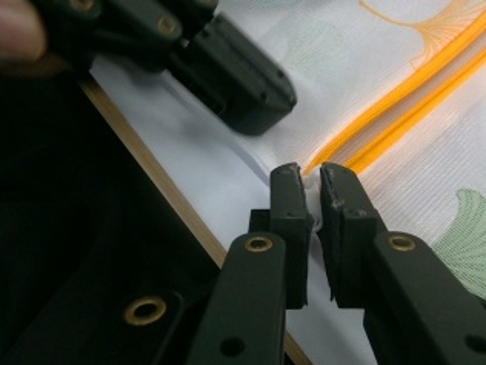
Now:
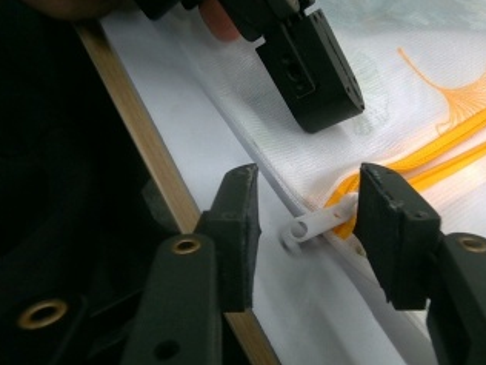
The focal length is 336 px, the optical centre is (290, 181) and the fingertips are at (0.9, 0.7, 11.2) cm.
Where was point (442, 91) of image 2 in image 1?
[414, 26]
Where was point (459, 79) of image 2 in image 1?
[432, 7]
